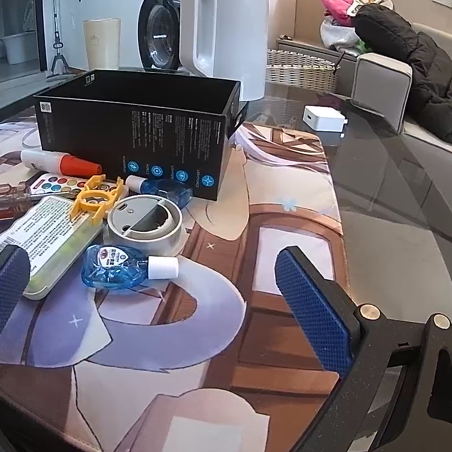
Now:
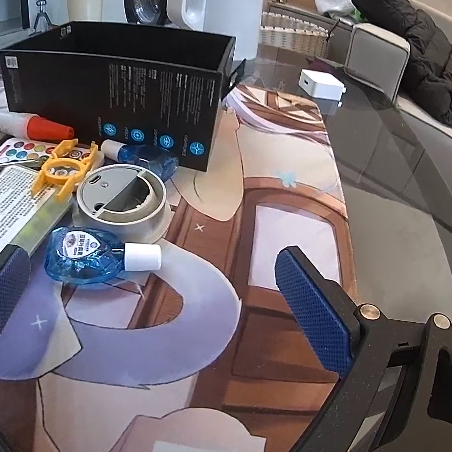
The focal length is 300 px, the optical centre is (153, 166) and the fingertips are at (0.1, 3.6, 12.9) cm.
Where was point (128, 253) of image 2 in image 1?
[151, 264]
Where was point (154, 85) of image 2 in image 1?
[170, 128]
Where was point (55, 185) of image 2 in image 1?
[88, 211]
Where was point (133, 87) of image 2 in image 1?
[153, 130]
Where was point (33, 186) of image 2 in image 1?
[70, 212]
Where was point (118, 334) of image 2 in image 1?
[142, 329]
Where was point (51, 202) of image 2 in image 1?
[86, 225]
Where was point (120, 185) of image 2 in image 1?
[143, 211]
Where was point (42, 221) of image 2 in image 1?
[78, 240]
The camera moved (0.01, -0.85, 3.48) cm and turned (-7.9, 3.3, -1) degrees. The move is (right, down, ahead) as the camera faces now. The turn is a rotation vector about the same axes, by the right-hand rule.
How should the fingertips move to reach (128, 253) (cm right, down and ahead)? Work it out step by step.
In image 1: (151, 264)
Lens distortion: small
With the camera's turn undone = (151, 264) rotated by (7.9, -3.3, 1) degrees = (133, 220)
Disparity in y = 220 - 253 = -33 px
Pixels from centre = 220 - 166 = 54 px
Depth = (focal length · move down - pixels from centre · move ahead) / disparity = (300 · (-0.85) - 54 · 3.48) / (-33) = (-255 - 187.92) / (-33) = -442.92 / (-33) = 13.4 cm
Right of the camera = (x - centre x) · depth / focal length = (128 - 153) · 13.4 / 300 = -1.1 cm
Down from the camera = (y - centre y) · depth / focal length = (253 - 166) · 13.4 / 300 = 3.9 cm
From the fingertips = (right, down, depth) - fingertips = (-1.1, 3.9, 13.4) - (0.1, 3.6, 12.9) = (-1.2, 0.3, 0.5) cm
If I closed now, would that point be between the fingertips? yes
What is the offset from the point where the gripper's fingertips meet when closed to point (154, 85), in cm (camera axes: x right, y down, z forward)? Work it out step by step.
In image 1: (170, 128)
Lens distortion: small
With the camera's turn undone = (170, 128) rotated by (7.9, -3.3, 1) degrees = (154, 85)
Disparity in x = 154 - 154 = 0 px, too small to triangulate
Depth ≈ 18.3 cm
Right of the camera ≈ 0.0 cm
Down from the camera ≈ -5.1 cm
From the fingertips = (right, down, depth) - fingertips = (0.0, -5.1, 18.3) - (0.1, 3.6, 12.9) = (-0.1, -8.7, 5.4) cm
If I closed now, would that point be between the fingertips? no
